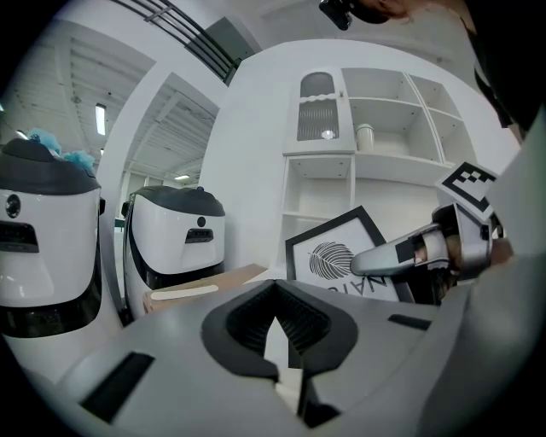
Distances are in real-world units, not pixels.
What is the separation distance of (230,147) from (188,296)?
121.8cm

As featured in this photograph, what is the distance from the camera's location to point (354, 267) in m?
0.132

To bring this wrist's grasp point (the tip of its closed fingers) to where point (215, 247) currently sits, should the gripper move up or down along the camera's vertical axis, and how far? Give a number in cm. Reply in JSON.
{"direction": "down", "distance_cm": 12.0}

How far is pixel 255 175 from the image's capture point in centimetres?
93.5

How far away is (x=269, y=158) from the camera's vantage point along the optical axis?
35.11 inches

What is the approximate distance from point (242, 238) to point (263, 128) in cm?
91.4

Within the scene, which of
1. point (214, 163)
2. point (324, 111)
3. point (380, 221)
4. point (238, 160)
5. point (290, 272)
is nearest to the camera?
point (290, 272)

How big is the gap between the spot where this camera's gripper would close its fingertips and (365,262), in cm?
9.5

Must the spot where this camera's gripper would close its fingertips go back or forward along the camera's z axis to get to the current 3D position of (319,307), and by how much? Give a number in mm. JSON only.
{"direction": "back", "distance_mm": 47}

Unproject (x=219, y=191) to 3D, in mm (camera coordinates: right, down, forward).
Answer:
(-480, -240, 1108)

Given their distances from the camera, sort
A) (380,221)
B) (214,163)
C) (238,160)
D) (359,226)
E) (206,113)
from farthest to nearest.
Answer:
(206,113), (214,163), (238,160), (380,221), (359,226)

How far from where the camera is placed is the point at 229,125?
1168mm

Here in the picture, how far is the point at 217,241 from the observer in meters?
0.721

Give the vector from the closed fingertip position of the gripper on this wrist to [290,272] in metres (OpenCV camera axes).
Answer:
(0.022, 0.039, 0.096)

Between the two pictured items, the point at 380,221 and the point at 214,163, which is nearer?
the point at 380,221

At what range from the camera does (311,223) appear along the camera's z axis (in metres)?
0.718

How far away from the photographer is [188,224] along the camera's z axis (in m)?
0.540

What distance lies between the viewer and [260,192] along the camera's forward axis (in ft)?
2.951

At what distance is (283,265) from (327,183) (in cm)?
50.5

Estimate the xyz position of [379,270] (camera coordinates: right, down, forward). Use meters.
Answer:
(0.109, 0.053, 0.104)

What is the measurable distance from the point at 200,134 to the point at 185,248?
9.022 ft

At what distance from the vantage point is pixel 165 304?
263 mm

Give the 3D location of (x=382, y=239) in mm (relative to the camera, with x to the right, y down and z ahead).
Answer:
(146, 29, 140)

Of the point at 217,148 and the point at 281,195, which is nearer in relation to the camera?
the point at 281,195

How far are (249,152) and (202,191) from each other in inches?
22.67

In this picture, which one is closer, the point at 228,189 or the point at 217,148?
the point at 228,189

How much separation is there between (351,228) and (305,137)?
474mm
